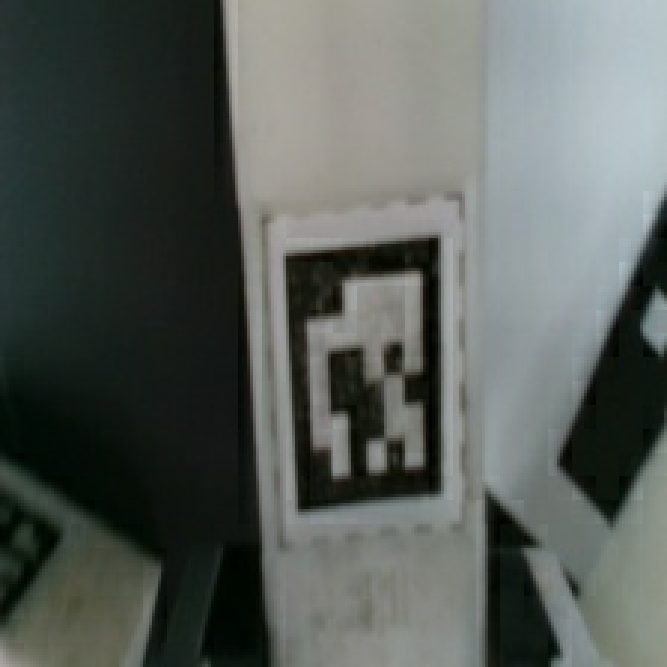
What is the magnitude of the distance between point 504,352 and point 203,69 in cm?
7.6

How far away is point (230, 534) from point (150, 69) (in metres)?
0.06

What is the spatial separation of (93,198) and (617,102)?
11.5cm

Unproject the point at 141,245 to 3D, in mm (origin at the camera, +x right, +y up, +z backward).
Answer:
(-44, 10, -105)

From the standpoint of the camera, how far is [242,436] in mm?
111

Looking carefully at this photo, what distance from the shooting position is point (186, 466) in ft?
0.36

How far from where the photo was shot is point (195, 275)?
0.348ft

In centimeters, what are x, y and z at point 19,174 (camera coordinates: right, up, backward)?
(-7.0, 1.9, -10.4)

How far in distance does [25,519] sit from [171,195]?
5.2cm

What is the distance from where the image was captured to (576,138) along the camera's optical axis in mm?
103

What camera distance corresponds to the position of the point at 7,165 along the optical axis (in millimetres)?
103

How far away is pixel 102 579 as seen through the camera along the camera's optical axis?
0.346 feet

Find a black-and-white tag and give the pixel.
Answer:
[364,373]

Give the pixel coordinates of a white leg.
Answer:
[358, 120]

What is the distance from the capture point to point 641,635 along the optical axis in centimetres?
11.6

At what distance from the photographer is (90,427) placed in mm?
110
